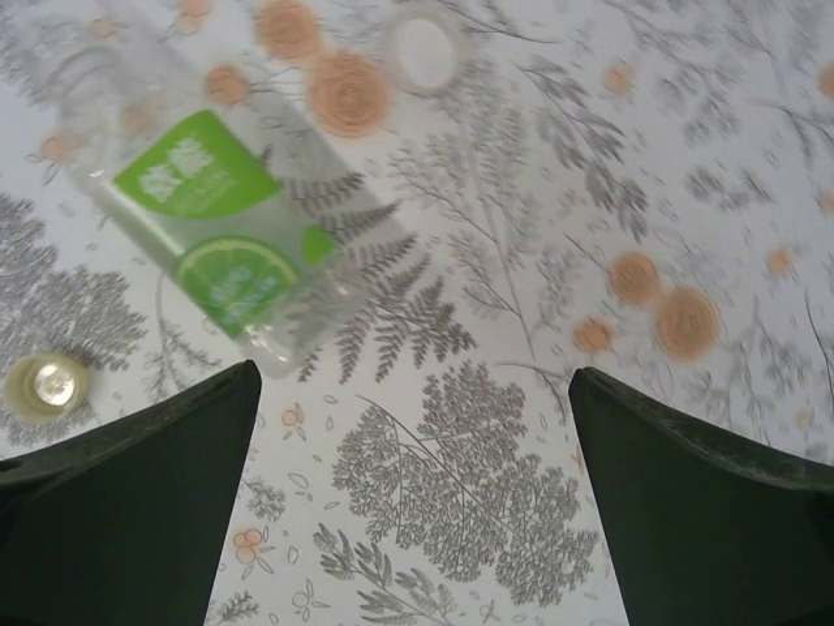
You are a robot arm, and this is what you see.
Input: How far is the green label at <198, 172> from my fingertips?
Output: 11.3cm
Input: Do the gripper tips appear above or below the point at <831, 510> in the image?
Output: above
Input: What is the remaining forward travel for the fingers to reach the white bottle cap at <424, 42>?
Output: 18.3cm
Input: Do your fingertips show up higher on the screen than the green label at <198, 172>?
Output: no
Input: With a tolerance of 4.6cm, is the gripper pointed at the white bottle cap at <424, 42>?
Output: yes
